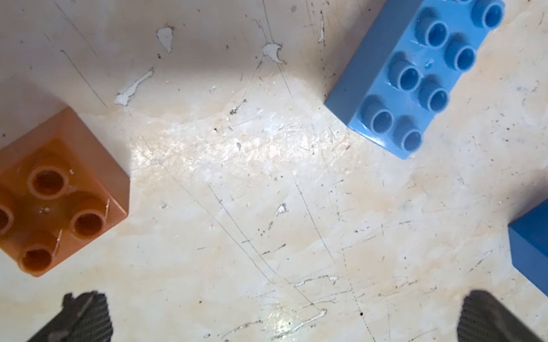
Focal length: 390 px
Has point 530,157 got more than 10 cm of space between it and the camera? yes
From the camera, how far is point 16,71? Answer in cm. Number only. 11.0
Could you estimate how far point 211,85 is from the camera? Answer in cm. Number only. 12.9
